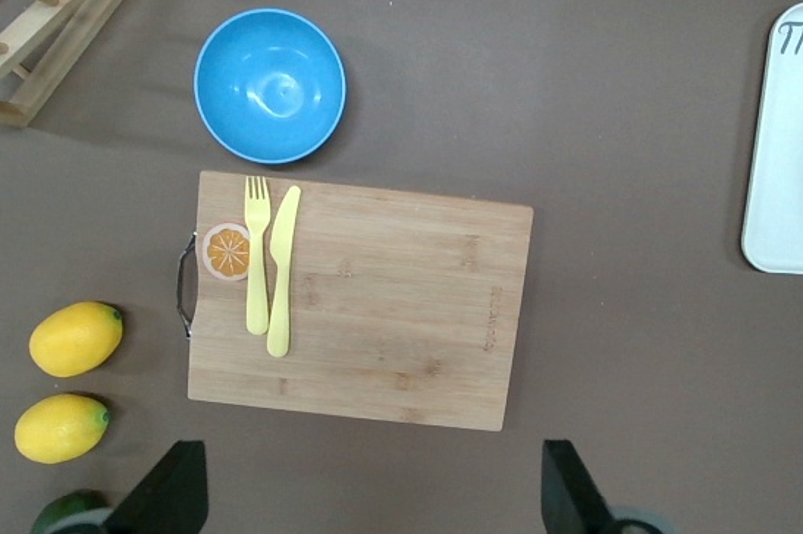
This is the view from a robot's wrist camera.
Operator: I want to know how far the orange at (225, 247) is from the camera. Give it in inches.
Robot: 22.0 inches.
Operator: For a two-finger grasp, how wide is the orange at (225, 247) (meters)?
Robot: 0.046 meters.
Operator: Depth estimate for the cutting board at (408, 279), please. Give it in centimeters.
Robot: 56.9 centimeters.
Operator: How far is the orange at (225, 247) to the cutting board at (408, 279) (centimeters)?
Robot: 18.4 centimeters.
